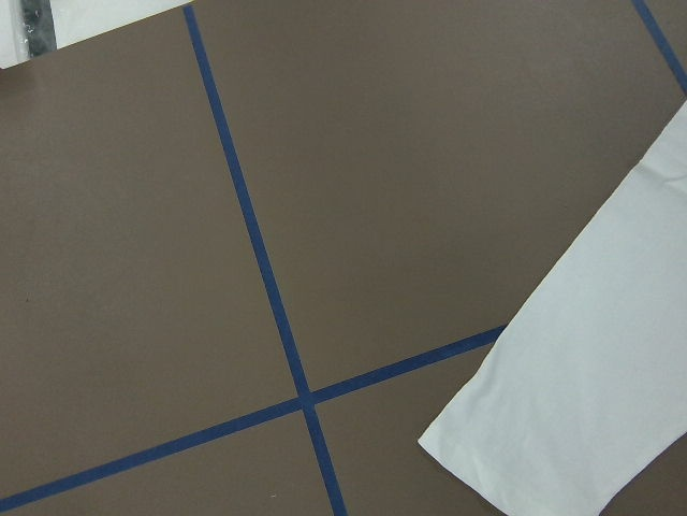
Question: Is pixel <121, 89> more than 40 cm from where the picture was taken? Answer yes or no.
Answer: Yes

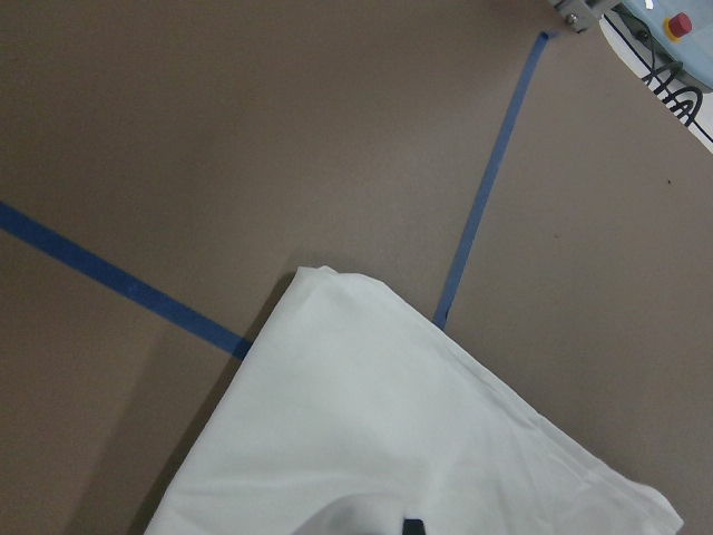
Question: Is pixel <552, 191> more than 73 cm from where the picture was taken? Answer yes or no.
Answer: No

